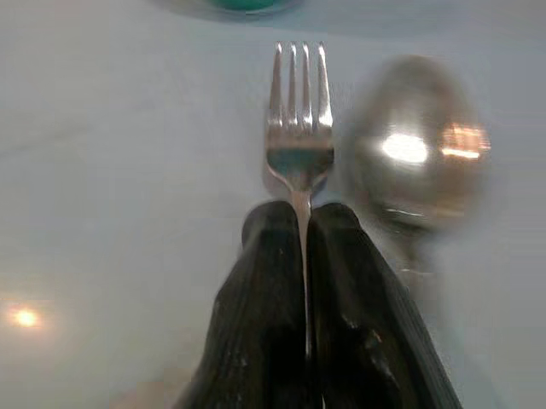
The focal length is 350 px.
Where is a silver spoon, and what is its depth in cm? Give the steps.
Position in the image: (420, 144)
Endpoints: (352, 139), (470, 205)
Size in pixels = sqrt((470 - 352)^2 + (205 - 139)^2) = 135 px
Real size: about 4.1 cm
Distance = focal length * real size / size in pixels = 350 * 4.1 / 135 = 10.6 cm
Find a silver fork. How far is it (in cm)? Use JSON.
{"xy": [299, 138], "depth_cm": 12.0}
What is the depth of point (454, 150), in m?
0.11
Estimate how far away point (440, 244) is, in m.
0.10
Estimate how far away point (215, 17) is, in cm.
17.8
